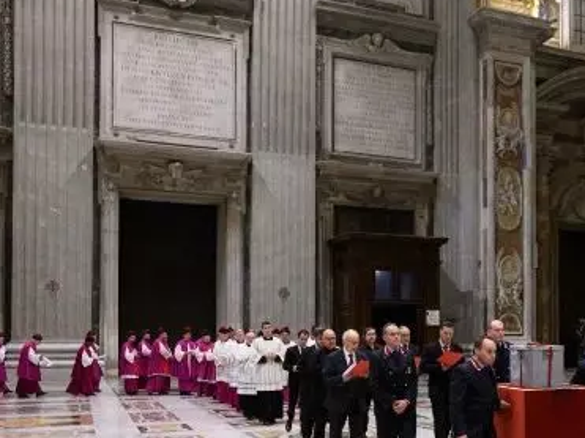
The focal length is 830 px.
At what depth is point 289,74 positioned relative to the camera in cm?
2068

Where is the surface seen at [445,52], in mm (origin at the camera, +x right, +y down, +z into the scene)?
(4149, -4448, 22155)

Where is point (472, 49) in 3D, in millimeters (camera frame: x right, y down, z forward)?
(4871, -4550, 22099)

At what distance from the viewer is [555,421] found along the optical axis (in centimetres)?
597

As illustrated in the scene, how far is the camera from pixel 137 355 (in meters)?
17.6

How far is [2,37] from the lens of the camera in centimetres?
1920

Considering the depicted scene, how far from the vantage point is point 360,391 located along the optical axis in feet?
26.8

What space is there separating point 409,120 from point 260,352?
36.1 feet

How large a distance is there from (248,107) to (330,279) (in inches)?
180

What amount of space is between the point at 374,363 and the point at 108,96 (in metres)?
13.7

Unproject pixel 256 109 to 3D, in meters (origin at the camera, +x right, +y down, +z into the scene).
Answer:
(-0.76, -2.58, 20.41)

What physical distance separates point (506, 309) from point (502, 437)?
14865mm

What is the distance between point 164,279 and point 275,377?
1056cm

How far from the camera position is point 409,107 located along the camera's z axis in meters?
21.8

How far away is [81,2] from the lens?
19.6m

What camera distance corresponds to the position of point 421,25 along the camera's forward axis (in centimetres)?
2193

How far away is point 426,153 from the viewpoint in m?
21.9

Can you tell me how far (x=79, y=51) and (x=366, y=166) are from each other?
7.03m
